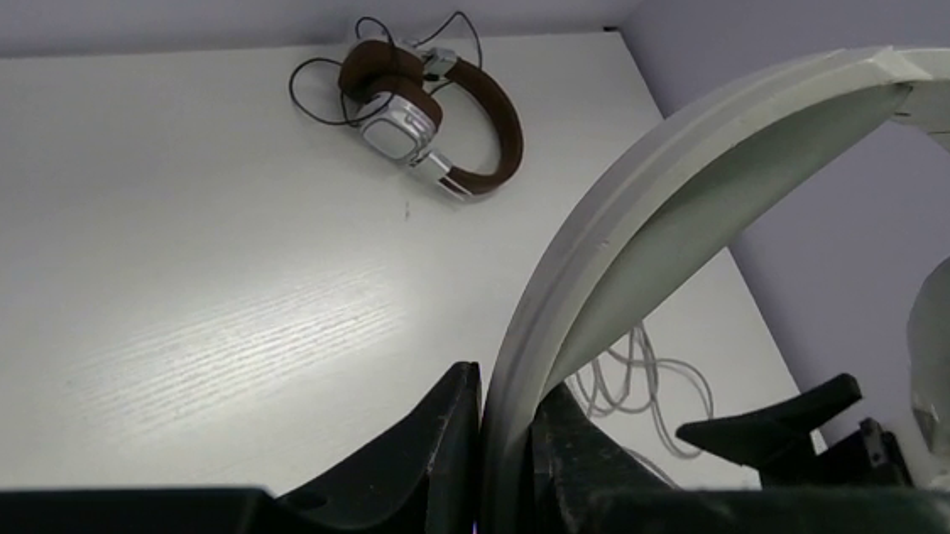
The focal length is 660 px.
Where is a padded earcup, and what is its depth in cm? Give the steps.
Position in the image: (374, 58)
Opposite edges: (338, 78), (416, 56)
Size in pixels = √((416 − 338)² + (78 − 56)²) = 81 px
Physical size ≈ 7.4 cm
Depth = focal length × physical size ÷ size in pixels = 660 × 7.4 ÷ 81 = 60.3 cm
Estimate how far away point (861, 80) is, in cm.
11.5
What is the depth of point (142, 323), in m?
0.478
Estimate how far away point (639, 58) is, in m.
0.941
